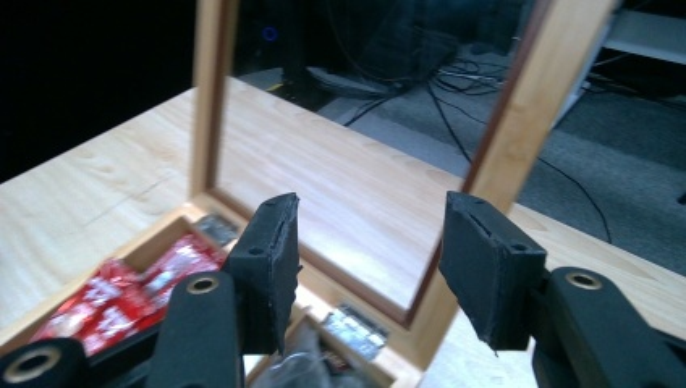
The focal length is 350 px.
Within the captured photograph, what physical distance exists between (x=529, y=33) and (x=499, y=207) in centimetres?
7.2

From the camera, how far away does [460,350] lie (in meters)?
0.277

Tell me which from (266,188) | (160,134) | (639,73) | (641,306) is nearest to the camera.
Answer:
(641,306)

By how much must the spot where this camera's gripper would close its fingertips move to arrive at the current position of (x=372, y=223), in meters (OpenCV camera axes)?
(0.023, 0.025, 0.255)

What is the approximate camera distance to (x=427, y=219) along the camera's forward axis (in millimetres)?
369

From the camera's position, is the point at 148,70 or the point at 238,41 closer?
the point at 238,41

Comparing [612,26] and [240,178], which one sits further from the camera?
[612,26]

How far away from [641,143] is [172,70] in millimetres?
1801

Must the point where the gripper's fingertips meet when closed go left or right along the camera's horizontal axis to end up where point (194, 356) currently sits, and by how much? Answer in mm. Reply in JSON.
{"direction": "left", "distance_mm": 30}

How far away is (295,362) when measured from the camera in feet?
0.670

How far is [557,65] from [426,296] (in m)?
0.124

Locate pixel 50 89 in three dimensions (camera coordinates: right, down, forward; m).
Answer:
(-0.792, -0.283, 0.948)

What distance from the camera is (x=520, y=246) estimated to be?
7.2 centimetres

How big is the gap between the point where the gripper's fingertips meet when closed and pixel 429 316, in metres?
0.106

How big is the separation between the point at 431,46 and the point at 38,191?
5.042 feet

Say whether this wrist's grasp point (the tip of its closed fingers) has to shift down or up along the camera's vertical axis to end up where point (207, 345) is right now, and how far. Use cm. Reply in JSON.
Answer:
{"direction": "down", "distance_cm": 1.6}

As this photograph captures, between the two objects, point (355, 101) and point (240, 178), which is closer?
point (240, 178)

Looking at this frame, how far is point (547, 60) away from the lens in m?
0.136

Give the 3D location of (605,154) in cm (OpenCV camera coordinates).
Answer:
(101.9, -15.3, 135.0)

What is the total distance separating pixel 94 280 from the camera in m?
0.244

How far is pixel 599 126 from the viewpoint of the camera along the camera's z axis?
146.3 cm

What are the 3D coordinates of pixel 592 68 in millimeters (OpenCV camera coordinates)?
(1194, -597, 1663)

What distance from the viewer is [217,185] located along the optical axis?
28.7cm

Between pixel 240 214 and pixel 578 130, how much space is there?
1.620m

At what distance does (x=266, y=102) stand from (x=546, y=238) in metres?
0.414

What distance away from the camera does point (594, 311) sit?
0.057 metres

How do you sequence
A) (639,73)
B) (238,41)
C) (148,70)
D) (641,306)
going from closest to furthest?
1. (238,41)
2. (641,306)
3. (148,70)
4. (639,73)
